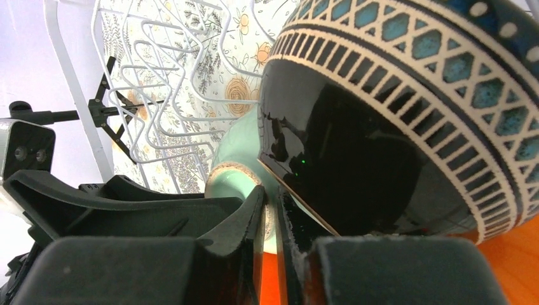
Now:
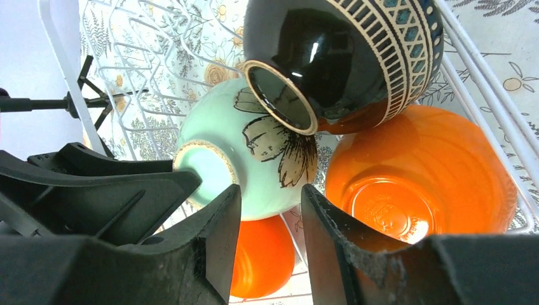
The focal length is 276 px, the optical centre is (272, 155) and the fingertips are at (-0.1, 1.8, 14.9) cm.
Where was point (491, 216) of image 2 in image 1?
out of view
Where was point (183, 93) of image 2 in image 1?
[202, 109]
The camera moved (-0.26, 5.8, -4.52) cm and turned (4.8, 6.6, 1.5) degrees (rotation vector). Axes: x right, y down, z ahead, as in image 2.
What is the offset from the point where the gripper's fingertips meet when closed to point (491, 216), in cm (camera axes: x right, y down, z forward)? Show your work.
Same point in image 1: out of view, so can't triangulate
Depth by eye ≈ 14.7 cm
Right of the camera = (x - centre x) · depth / focal length = (491 - 272) · 14.7 / 276 = 11.7 cm
Down from the camera = (y - centre y) · depth / focal length = (216 - 155) · 14.7 / 276 = 3.2 cm
From the fingertips = (right, down, depth) - fingertips = (11.7, 3.2, 14.7) - (-0.1, 1.8, 14.9) = (11.8, 1.4, -0.2) cm
If I closed now, would that point be between the fingertips? no
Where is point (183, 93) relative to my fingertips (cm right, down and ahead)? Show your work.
Same point in image 1: (202, 109)
Lens distortion: small
Without the rotation = (202, 109) rotated by (-4.8, -6.6, -1.5) degrees = (167, 134)
Disparity in y = 134 - 93 = 41 px
Pixels from centre = 134 - 155 = -21 px
Depth = (focal length · move down - pixels from centre · move ahead) / disparity = (276 · 5.8 - (-21) · (-4.52)) / 41 = (1600.8 - 94.92) / 41 = 1505.88 / 41 = 36.7 cm
Right of the camera = (x - centre x) · depth / focal length = (183 - 272) · 36.7 / 276 = -11.8 cm
Down from the camera = (y - centre y) · depth / focal length = (93 - 155) · 36.7 / 276 = -8.2 cm
From the fingertips = (right, down, depth) - fingertips = (-11.8, -8.2, 36.7) - (-0.1, 1.8, 14.9) = (-11.7, -10.0, 21.8) cm
If I closed now, would that point be between the fingertips? no
